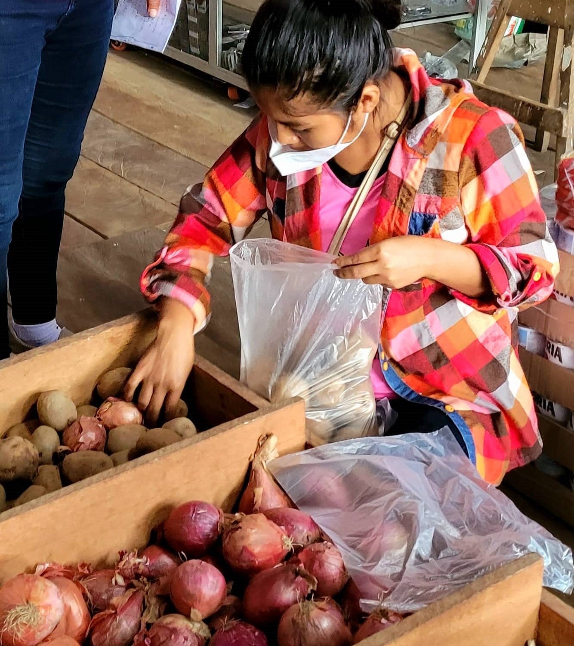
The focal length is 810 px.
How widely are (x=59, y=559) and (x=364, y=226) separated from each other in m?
0.55

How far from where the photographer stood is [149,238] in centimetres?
177

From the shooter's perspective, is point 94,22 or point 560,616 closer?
point 560,616

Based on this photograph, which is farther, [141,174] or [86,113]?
[141,174]

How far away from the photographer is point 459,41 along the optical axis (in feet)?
11.4

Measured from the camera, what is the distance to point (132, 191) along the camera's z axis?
94.7 inches

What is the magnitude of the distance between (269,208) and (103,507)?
522mm

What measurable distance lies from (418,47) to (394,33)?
12 centimetres

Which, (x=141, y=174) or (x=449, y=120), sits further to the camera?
(x=141, y=174)

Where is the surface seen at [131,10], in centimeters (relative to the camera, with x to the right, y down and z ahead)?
(-26, -52, 134)

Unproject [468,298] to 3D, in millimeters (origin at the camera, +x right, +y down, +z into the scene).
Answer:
(218, -30, 971)

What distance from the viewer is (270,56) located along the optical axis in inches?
34.0

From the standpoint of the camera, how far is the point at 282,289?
3.28 ft

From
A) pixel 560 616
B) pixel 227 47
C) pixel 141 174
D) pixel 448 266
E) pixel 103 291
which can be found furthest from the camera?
pixel 227 47

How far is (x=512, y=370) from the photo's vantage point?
3.52 ft

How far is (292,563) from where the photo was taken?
77cm

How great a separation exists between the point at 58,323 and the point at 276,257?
2.39 feet

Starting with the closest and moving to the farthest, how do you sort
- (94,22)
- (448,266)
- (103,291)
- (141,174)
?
(448,266), (94,22), (103,291), (141,174)

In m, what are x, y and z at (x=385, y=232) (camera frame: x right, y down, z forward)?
(0.12, -0.11, 1.00)

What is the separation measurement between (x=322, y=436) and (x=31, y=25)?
67cm

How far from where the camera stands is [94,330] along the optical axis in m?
1.05

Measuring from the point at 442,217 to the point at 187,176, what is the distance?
1.67 meters

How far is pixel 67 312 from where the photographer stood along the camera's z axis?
1.57 metres
